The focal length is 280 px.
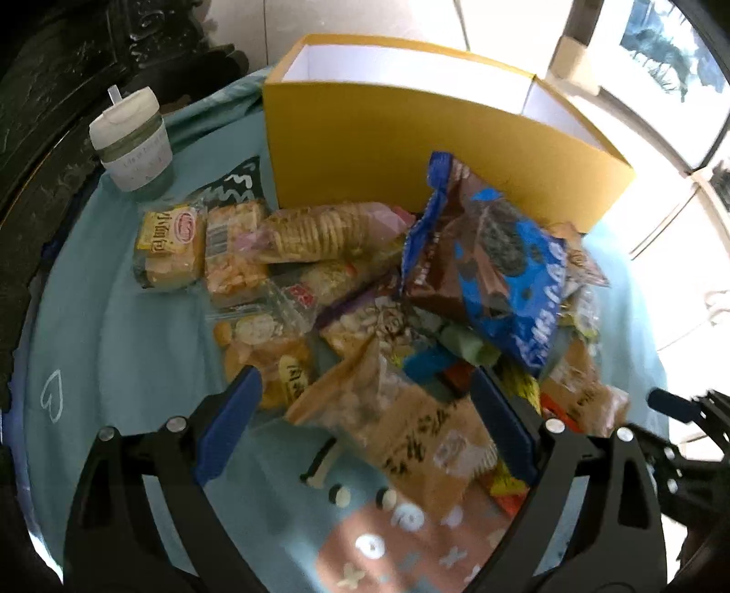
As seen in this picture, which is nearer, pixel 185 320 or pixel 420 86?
pixel 185 320

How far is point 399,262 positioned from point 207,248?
0.440ft

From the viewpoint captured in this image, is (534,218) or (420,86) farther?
(420,86)

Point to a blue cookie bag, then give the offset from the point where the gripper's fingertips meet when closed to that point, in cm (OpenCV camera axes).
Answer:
(493, 269), offset (5.8, -4.4, -1.5)

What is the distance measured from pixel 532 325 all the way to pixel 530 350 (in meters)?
0.01

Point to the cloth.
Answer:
(114,342)

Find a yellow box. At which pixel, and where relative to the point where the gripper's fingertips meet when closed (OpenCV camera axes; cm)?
[411, 151], offset (3.1, -12.4, 3.0)

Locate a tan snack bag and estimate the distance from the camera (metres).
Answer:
[411,429], 0.110 metres

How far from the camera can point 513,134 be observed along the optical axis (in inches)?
5.59

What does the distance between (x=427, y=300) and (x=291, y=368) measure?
81mm

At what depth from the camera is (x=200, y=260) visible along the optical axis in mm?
178

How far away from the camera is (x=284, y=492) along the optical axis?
129 millimetres

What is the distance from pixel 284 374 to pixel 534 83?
45.4 centimetres

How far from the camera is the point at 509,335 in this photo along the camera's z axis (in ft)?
0.39

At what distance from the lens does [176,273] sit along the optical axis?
0.545 ft

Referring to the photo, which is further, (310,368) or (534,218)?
(534,218)

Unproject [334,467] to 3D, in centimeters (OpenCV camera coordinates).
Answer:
(-1.7, 10.3, 14.0)

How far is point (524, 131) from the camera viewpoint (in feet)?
0.45

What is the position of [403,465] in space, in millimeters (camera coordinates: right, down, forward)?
(17, 76, 105)

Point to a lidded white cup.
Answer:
(132,146)

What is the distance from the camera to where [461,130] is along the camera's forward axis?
145 mm

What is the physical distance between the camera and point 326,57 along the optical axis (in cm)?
25.3
